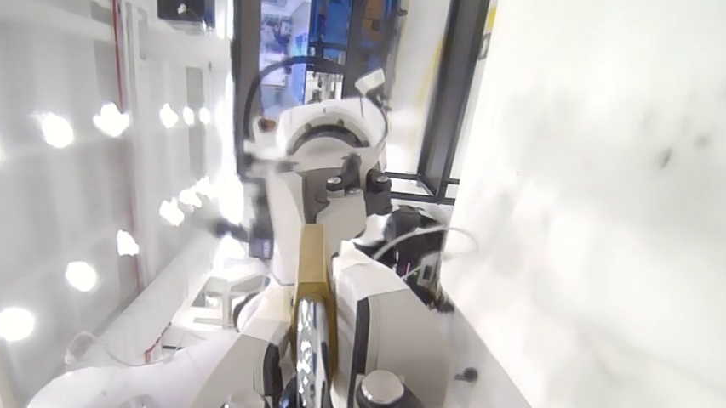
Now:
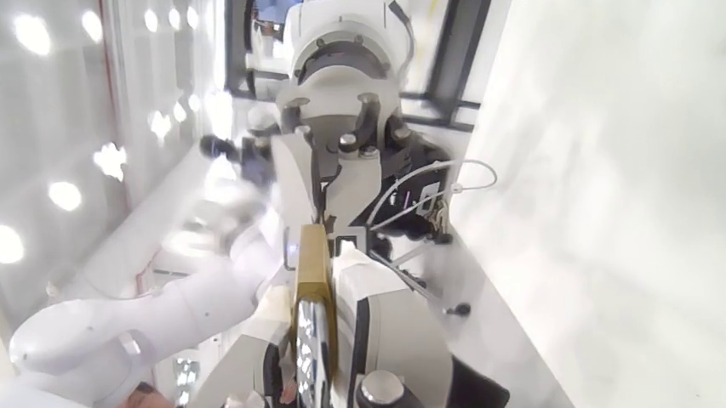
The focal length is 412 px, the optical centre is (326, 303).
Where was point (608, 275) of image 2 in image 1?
[578, 322]
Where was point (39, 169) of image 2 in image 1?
[57, 251]
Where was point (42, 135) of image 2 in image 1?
[61, 220]
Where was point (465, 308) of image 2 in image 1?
[472, 373]
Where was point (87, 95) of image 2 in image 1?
[105, 184]
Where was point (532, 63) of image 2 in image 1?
[499, 144]
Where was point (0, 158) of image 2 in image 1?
[20, 242]
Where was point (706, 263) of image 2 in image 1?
[654, 303]
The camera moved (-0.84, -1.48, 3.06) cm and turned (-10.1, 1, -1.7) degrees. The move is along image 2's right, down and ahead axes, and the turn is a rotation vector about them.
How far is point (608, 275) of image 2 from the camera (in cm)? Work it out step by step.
Same point in image 1: (578, 322)
Lens distortion: too large to triangulate
Depth ≈ 27.5 cm
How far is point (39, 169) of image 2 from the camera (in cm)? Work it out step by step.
Same point in image 1: (57, 251)
Lens distortion: too large to triangulate
Depth ≈ 396.2 cm
